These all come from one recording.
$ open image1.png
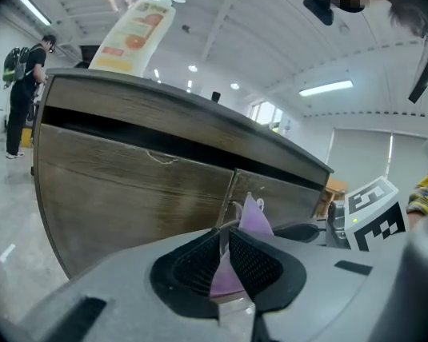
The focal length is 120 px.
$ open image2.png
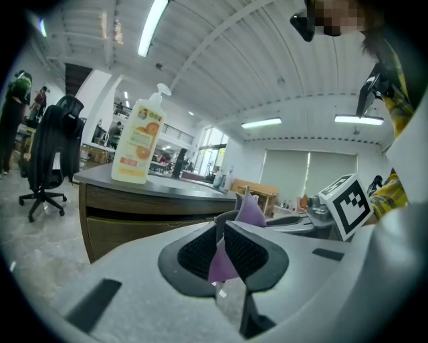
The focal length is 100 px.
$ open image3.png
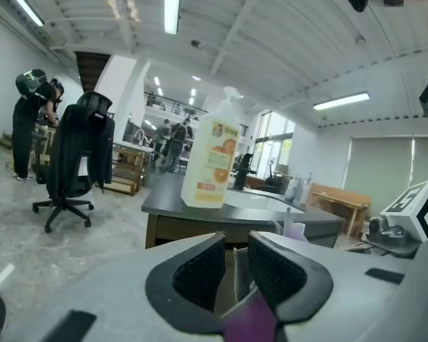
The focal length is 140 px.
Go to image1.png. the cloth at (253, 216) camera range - 0.164 m
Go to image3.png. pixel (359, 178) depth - 2.398 m
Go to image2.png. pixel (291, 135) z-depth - 3.115 m
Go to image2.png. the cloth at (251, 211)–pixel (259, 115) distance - 3.299 m
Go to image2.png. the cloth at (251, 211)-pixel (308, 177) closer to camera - the cloth at (251, 211)
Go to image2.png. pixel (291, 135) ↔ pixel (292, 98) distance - 1.811 m
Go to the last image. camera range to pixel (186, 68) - 2.582 m
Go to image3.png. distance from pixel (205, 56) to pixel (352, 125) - 4.293 m
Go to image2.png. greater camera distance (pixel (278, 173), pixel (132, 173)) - pixel (278, 173)
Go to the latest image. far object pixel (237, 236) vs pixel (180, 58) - pixel (180, 58)
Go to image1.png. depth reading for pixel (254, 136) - 0.208 m
